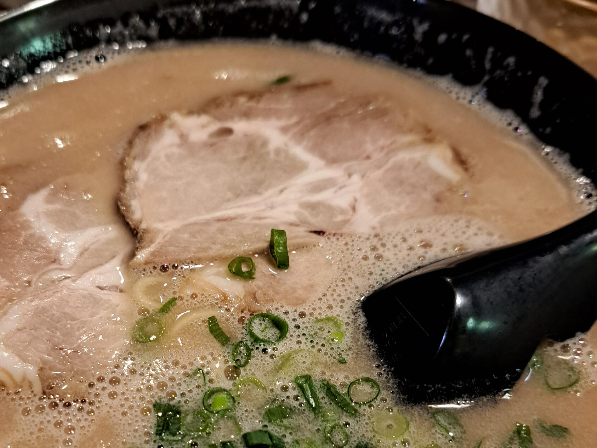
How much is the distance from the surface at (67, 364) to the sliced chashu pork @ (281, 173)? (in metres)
roughly 0.08 metres
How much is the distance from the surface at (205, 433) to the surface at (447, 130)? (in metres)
roughly 0.12 metres
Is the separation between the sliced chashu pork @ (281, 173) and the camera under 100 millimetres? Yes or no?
no
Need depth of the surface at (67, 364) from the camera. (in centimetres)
roughly 21 centimetres
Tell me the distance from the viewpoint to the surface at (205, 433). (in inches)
roughly 8 inches
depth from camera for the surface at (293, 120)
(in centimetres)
roughly 25 centimetres
